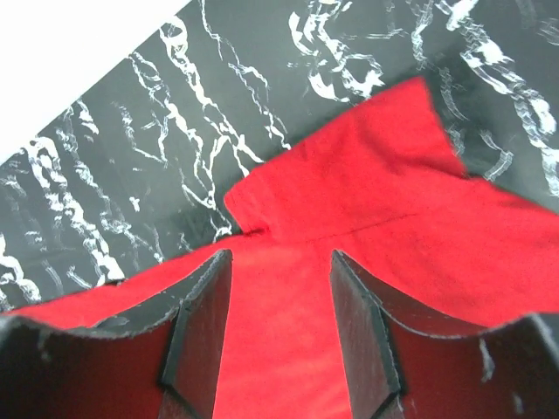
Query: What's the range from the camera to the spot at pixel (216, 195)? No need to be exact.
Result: Maybe 0.33 metres.
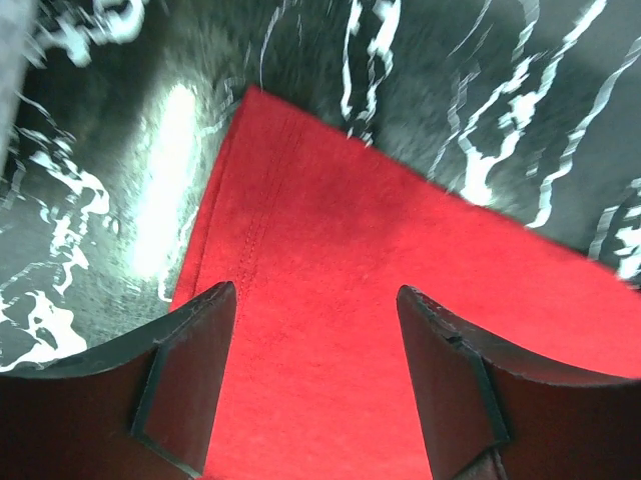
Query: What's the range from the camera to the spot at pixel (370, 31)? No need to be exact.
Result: Maybe 0.14 metres.
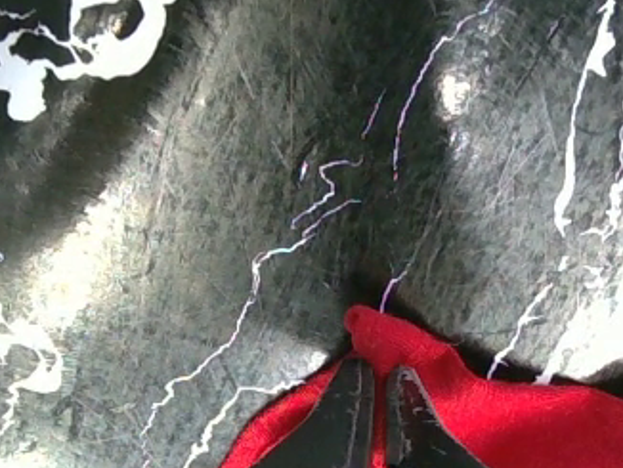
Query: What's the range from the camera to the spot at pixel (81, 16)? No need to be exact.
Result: Maybe 0.13 metres.
